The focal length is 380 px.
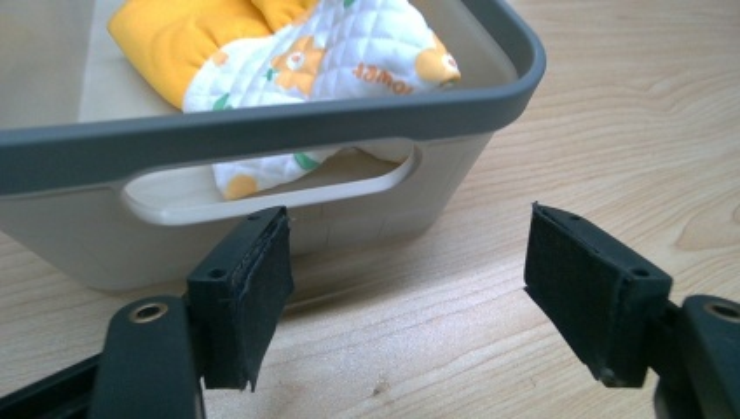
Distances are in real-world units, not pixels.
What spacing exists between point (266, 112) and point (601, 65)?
32.8 centimetres

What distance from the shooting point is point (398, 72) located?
14.5 centimetres

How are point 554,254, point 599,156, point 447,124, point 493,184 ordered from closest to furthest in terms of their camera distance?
1. point 554,254
2. point 447,124
3. point 493,184
4. point 599,156

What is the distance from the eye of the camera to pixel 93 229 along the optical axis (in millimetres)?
105

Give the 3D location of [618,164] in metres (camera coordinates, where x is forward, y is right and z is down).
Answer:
(0.242, 0.162, -0.028)

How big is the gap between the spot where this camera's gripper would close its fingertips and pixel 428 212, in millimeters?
57

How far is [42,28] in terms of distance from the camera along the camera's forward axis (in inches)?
7.07

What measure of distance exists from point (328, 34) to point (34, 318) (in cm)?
16.2

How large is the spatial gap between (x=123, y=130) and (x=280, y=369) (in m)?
0.10

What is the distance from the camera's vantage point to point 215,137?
0.293ft

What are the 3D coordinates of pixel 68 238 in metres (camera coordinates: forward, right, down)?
(0.108, -0.086, 0.008)

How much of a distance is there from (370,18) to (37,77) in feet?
0.49

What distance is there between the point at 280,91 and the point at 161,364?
137 mm

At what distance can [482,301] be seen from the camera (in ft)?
0.56

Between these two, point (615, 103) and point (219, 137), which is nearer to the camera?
point (219, 137)

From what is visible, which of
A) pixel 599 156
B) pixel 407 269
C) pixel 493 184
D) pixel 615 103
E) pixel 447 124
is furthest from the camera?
pixel 615 103

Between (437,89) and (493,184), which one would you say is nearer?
(437,89)

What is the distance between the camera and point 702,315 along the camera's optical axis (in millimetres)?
60

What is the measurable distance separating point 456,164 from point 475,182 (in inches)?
3.16

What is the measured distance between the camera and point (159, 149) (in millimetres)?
87

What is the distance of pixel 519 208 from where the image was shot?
206mm

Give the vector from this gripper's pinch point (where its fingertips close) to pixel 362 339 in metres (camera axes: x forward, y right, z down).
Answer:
(0.039, -0.013, 0.046)

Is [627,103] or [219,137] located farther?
[627,103]

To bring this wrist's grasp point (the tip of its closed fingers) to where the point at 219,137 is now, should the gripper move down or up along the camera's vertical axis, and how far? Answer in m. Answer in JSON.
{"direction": "up", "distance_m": 0.024}

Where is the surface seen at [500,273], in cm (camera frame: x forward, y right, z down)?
(18.0, 6.3, 3.1)

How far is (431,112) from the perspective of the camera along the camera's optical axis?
0.11 meters

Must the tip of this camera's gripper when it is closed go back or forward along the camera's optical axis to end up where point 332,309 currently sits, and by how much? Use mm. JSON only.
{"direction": "forward", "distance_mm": 45}
